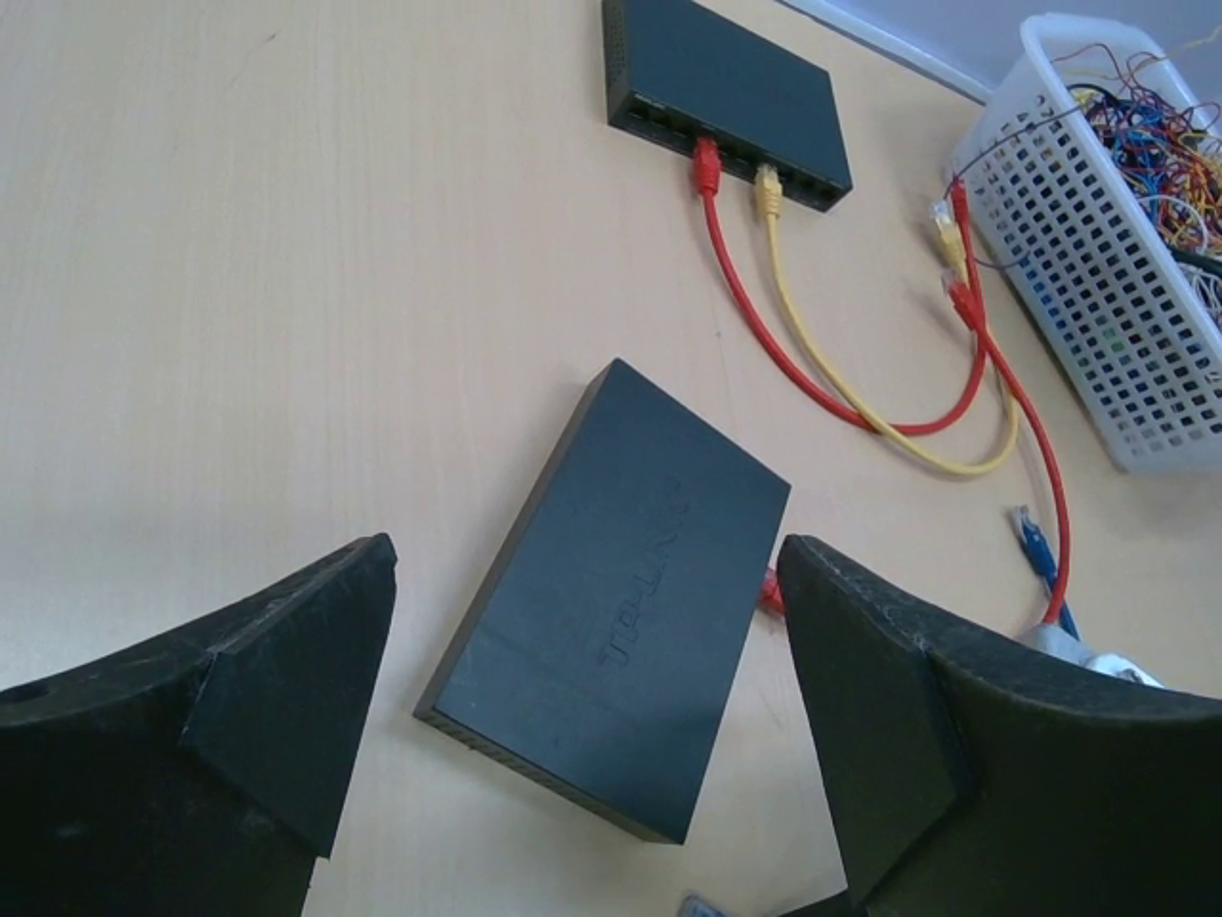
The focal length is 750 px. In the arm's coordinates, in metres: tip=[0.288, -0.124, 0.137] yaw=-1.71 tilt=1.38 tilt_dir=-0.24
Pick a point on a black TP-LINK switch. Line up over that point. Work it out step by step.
Black TP-LINK switch: at (587, 667)
Going straight down, the gripper lands at: (417, 670)
Error right in the image ≈ 0.051 m
Error up in the image ≈ 0.001 m
Image right, in the arm's axes = (cos(yaw), sin(yaw)) = (cos(-1.71), sin(-1.71)) = (-0.139, -0.990)
Image up, in the arm's axes = (-sin(yaw), cos(yaw)) = (0.990, -0.139)
Move = error right * image right + error up * image up = 0.051 * (-0.139, -0.990) + 0.001 * (0.990, -0.139) = (-0.006, -0.051) m
Goal = tip + move = (0.288, -0.124) + (-0.006, -0.051) = (0.282, -0.175) m
Distance to move = sqrt((-0.006)^2 + (-0.051)^2) = 0.051 m
Lined up before the move (within 0.02 m)? 0.051 >= 0.02, so no
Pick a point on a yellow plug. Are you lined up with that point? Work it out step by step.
Yellow plug: at (770, 191)
Going straight down, the gripper lands at: (417, 670)
Error right in the image ≈ 0.159 m
Error up in the image ≈ 0.275 m
Image right, in the arm's axes = (cos(yaw), sin(yaw)) = (cos(-1.71), sin(-1.71)) = (-0.139, -0.990)
Image up, in the arm's axes = (-sin(yaw), cos(yaw)) = (0.990, -0.139)
Move = error right * image right + error up * image up = 0.159 * (-0.139, -0.990) + 0.275 * (0.990, -0.139) = (0.250, -0.196) m
Goal = tip + move = (0.288, -0.124) + (0.250, -0.196) = (0.538, -0.320) m
Distance to move = sqrt(0.250^2 + (-0.196)^2) = 0.318 m
Lined up (within 0.02 m)? 0.318 >= 0.02, so no
